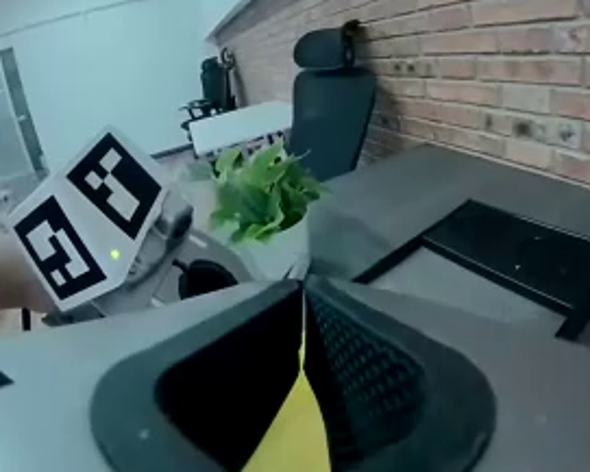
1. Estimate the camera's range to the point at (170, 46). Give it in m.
The point at (170, 46) sits about 3.167 meters away.
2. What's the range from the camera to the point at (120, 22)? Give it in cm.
Looks like 286.7 centimeters.
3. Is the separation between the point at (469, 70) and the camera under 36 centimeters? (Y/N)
N
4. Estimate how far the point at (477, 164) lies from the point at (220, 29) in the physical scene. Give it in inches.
110.2 inches or so.
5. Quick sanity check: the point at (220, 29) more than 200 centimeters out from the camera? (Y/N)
Y
